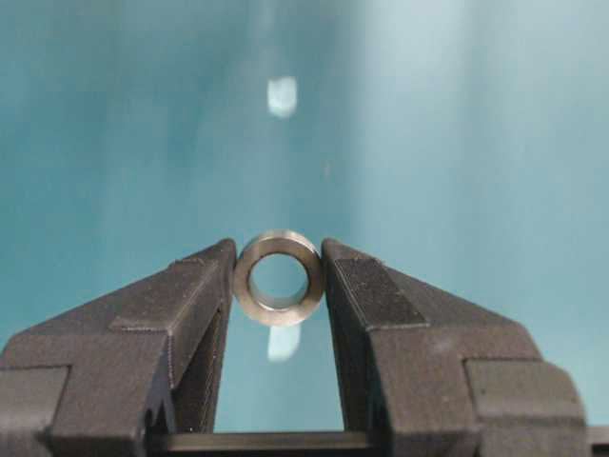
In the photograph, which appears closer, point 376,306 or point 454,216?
point 376,306

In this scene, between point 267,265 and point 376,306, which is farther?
point 267,265

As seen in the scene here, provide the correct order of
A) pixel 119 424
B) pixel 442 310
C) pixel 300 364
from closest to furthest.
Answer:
pixel 119 424, pixel 442 310, pixel 300 364

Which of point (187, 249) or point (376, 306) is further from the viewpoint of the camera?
point (187, 249)

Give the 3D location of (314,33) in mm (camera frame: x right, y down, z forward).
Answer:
(9, -80, 255)

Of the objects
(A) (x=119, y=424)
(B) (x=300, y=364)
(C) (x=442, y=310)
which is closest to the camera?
(A) (x=119, y=424)

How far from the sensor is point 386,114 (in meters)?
0.252

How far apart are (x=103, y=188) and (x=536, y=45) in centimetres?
19.2

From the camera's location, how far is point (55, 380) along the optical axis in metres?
0.074

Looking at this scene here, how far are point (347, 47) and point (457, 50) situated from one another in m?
0.047

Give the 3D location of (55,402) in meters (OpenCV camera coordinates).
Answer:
(-0.028, 0.021, 0.071)

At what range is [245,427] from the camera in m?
0.230

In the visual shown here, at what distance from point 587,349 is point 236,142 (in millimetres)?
163

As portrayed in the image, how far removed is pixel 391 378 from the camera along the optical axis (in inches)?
2.91

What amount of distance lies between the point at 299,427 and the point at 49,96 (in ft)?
0.542

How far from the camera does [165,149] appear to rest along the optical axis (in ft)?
0.805

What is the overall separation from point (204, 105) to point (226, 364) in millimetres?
104

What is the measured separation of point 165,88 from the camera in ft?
0.815

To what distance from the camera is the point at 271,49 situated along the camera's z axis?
0.253 meters

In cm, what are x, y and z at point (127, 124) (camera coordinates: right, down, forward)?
(-6.8, -4.1, 24.5)

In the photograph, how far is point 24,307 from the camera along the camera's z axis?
0.232 meters

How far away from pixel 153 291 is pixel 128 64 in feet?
0.562

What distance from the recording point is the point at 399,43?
0.257 meters
